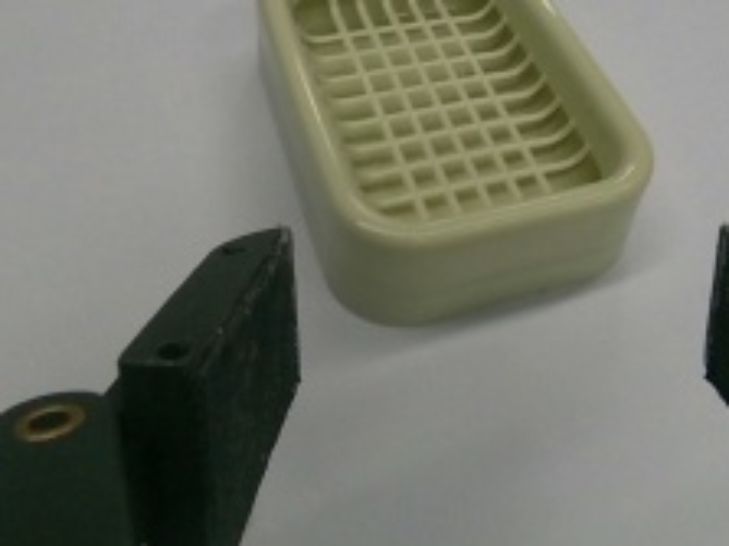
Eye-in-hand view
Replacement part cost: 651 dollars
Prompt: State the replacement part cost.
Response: The replacement part cost is 651 dollars.

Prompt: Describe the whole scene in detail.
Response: A pale yellow-green soap dish with rounded corners and a grid-like insert sits on a plain, light grey-white surface. Dark gripper fingers reach in from the left and right edges, with a brass-coloured ring visible on the part at the lower left. The dish is partly cut off by the top of the photo.

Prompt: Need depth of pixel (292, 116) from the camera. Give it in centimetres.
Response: 19.0 centimetres

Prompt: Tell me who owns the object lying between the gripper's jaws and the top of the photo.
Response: I can't tell who owns it from the photo.

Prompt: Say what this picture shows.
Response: It shows a pale cream-green soap dish with a grid insert on a light surface, seen between the dark fingers of a gripper.

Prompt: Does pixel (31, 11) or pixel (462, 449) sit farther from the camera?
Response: pixel (31, 11)

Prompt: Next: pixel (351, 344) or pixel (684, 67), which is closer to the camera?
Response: pixel (351, 344)

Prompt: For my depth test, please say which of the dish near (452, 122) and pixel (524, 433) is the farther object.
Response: the dish near (452, 122)

